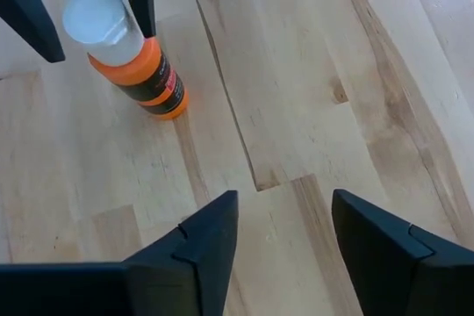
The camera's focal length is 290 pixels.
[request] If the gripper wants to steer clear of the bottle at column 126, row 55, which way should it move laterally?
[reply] right
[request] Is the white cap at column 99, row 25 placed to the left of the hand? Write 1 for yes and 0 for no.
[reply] 1
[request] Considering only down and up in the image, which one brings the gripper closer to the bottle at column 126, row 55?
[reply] up
